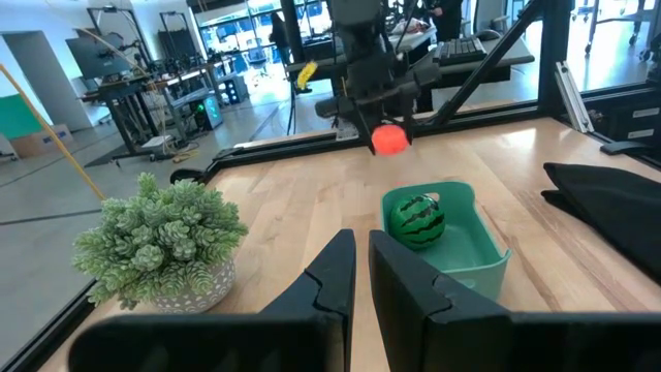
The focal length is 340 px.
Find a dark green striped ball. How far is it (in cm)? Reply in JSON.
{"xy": [416, 228], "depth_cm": 34.1}
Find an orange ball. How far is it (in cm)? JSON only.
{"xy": [388, 135], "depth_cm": 46.4}
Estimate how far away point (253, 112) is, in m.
4.663
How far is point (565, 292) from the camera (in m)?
0.286
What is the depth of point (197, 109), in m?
4.289
